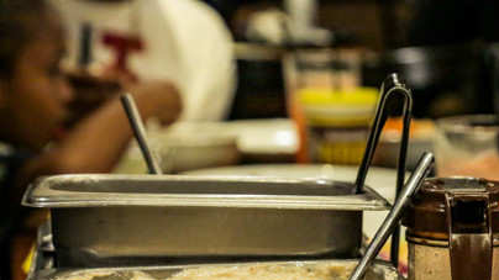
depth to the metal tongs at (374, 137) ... 76.1 cm
